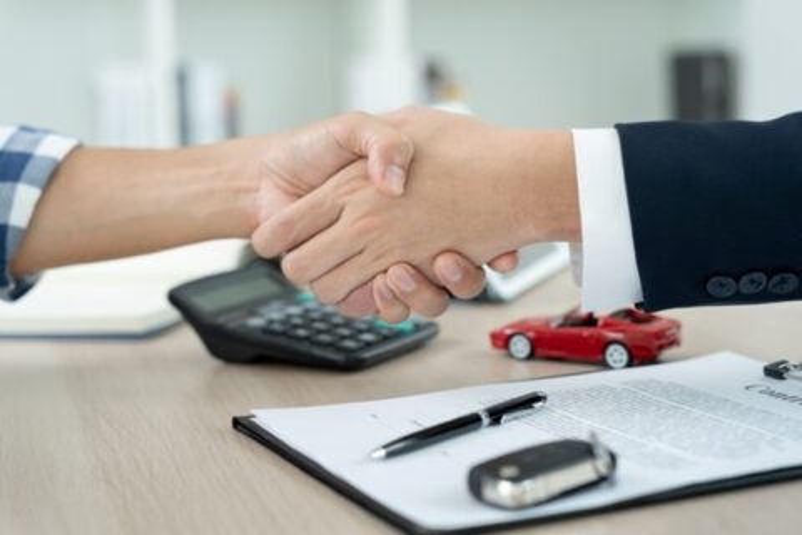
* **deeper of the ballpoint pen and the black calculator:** The black calculator
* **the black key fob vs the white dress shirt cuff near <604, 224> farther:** The white dress shirt cuff
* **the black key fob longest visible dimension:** 6.4 cm
